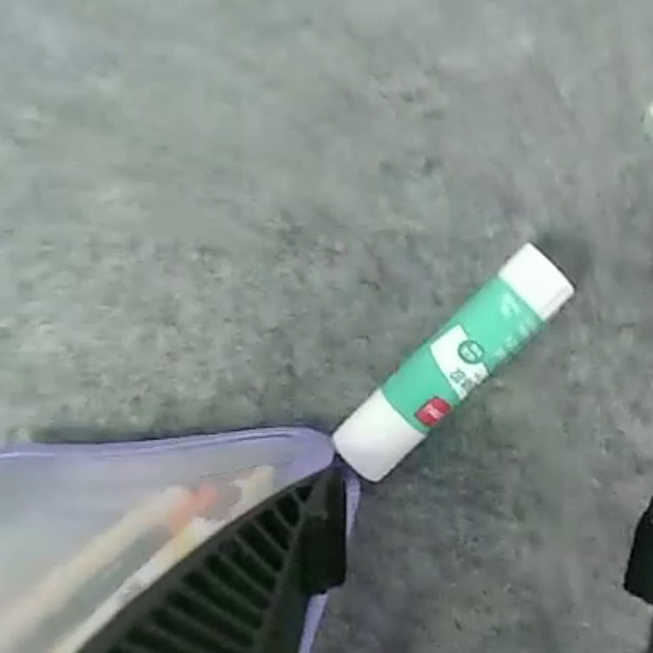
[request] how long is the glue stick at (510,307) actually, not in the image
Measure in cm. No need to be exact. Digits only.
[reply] 9
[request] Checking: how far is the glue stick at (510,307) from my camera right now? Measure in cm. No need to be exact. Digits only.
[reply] 22
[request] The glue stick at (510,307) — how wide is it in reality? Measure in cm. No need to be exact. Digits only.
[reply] 2
